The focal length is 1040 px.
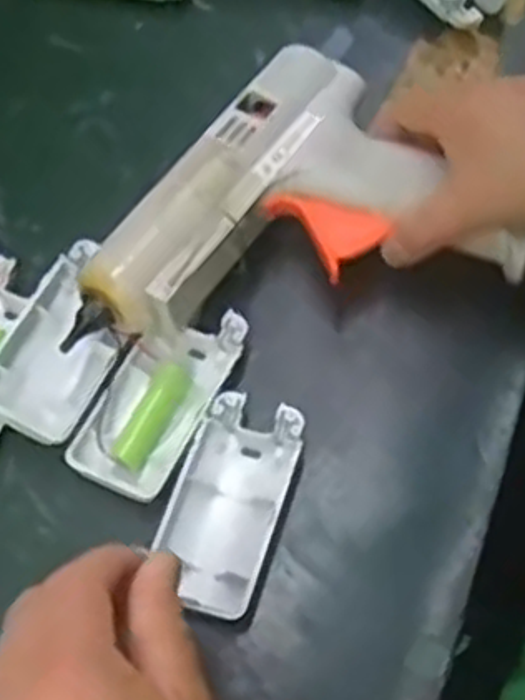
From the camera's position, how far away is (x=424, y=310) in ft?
1.59

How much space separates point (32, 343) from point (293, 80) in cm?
18.1

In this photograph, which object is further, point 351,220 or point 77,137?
point 77,137

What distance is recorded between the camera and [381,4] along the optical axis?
583 mm

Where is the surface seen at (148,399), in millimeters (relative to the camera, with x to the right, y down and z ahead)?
(-50, 22, 467)

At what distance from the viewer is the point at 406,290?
488mm

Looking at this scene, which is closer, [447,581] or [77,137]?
[447,581]

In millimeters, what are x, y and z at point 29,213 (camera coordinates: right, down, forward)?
(-116, -68, 533)

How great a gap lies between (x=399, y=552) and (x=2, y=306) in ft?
0.72

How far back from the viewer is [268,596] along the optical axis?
16.93 inches

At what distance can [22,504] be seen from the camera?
0.46 meters

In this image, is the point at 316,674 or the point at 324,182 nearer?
the point at 316,674

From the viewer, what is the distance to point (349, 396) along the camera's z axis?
1.545 feet

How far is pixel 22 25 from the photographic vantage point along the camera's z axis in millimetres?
598

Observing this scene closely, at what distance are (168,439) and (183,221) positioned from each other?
0.10m

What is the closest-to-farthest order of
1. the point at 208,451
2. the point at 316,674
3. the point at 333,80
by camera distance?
the point at 316,674
the point at 208,451
the point at 333,80

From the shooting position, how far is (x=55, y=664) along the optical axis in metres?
0.33

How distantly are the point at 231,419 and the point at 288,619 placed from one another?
0.09 metres

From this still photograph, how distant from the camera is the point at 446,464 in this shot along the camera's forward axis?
44.8 cm

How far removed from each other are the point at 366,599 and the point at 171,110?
0.29 m

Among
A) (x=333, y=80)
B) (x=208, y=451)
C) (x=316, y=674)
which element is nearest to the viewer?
(x=316, y=674)

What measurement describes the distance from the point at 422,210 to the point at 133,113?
18.6 centimetres

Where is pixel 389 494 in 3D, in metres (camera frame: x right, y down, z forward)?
(0.055, 0.063, 0.446)
